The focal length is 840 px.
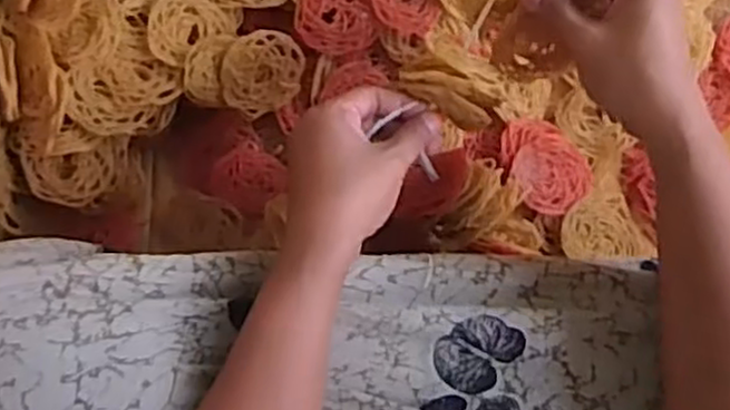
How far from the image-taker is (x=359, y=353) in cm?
48.4

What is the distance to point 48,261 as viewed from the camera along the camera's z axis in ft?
1.487

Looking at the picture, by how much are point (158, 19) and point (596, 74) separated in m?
0.302

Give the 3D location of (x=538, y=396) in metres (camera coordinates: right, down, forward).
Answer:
(0.100, 0.110, 0.476)

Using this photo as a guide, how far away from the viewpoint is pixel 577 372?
1.575ft

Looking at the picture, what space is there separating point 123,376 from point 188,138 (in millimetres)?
270

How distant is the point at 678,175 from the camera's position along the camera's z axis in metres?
0.442

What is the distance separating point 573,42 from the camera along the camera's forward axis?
0.469m

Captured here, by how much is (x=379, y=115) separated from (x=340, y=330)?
5.22 inches

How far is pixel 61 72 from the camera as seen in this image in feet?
1.888

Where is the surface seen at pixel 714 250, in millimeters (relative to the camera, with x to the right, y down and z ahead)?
(182, 24, 431)

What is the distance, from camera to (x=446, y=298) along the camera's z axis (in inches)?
19.98

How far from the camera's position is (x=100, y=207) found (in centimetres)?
63.3

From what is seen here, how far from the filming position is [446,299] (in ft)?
1.665

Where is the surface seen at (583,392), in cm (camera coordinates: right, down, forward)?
(12.6, 10.8, 47.7)
